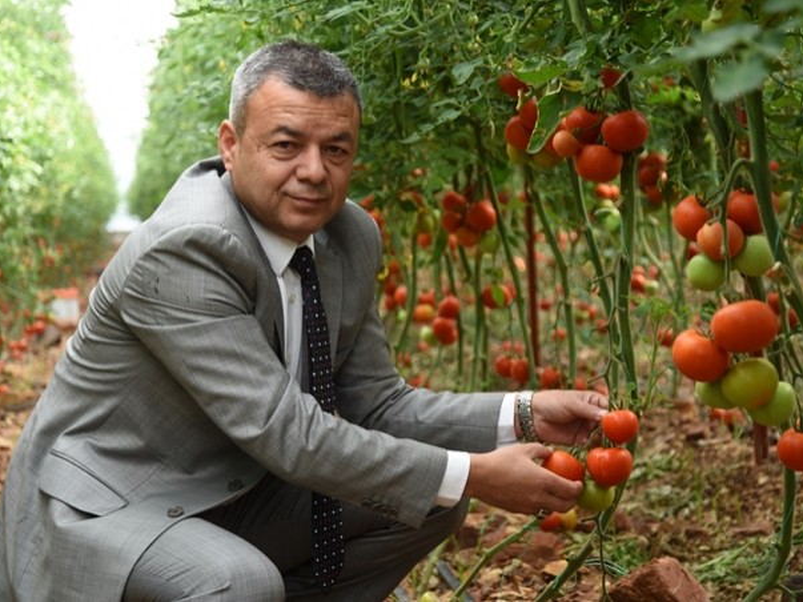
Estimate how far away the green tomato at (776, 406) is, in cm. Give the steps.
Edge pixels: (793, 387), (757, 423)
Actual span ≈ 6.3 cm
Span in pixels = sqrt((793 - 757)^2 + (423 - 387)^2) = 51 px
Focal length ≈ 1070 px
Distance from the camera = focal length * actual span / span in pixels = 1070 * 6.3 / 51 = 132.2 cm
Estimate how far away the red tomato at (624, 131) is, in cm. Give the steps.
Edge pixels: (600, 131), (648, 131)
Actual span ≈ 7.0 cm
Span in pixels = 648 - 600 = 48 px
Distance from the camera = focal length * actual span / span in pixels = 1070 * 7.0 / 48 = 156.0 cm
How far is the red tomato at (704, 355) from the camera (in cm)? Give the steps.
Edge pixels: (673, 341), (724, 375)
Actual span ≈ 7.3 cm
Span in pixels = sqrt((724 - 673)^2 + (375 - 341)^2) = 61 px
Distance from the camera = focal length * actual span / span in pixels = 1070 * 7.3 / 61 = 128.0 cm
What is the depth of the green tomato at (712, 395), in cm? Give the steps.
Edge pixels: (695, 384), (735, 408)
Actual span ≈ 5.8 cm
Span in pixels = sqrt((735 - 695)^2 + (408 - 384)^2) = 47 px
Distance from the camera = focal length * actual span / span in pixels = 1070 * 5.8 / 47 = 132.0 cm
